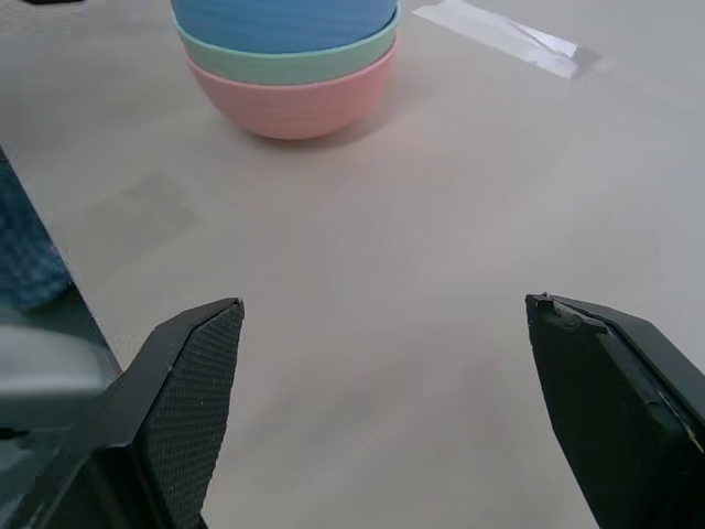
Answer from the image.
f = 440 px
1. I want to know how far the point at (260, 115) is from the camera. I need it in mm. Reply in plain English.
Roughly 244 millimetres from the viewpoint.
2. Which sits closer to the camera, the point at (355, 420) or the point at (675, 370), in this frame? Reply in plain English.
Closer: the point at (675, 370)
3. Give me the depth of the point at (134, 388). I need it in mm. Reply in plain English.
Estimated at 65 millimetres.
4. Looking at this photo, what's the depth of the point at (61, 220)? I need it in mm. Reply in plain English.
Depth: 247 millimetres.
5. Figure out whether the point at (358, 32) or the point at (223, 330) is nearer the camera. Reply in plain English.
The point at (223, 330), it seems.
